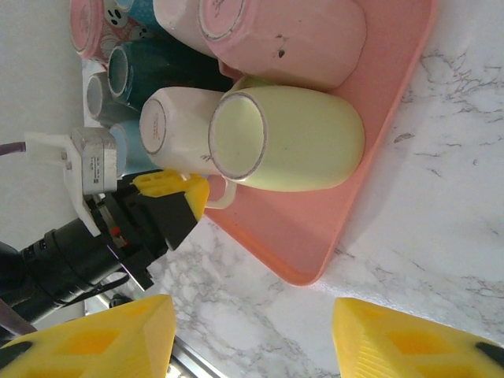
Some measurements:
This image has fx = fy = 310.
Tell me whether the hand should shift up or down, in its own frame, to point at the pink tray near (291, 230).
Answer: down
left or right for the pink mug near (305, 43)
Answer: right
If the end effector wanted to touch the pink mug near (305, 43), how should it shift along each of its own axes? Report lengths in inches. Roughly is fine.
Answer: right: 1, up: 3, forward: 6
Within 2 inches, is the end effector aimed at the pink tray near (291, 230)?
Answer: Nope.
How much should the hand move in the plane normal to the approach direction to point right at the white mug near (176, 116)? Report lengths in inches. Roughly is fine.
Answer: left: 2, up: 1
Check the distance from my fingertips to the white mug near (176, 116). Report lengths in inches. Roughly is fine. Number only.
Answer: 7
